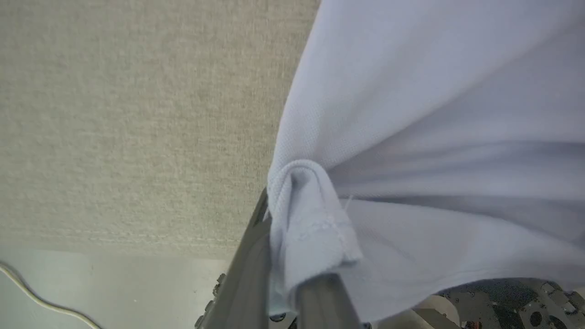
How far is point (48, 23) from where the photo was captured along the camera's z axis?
0.128m

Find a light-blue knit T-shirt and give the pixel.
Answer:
(434,91)
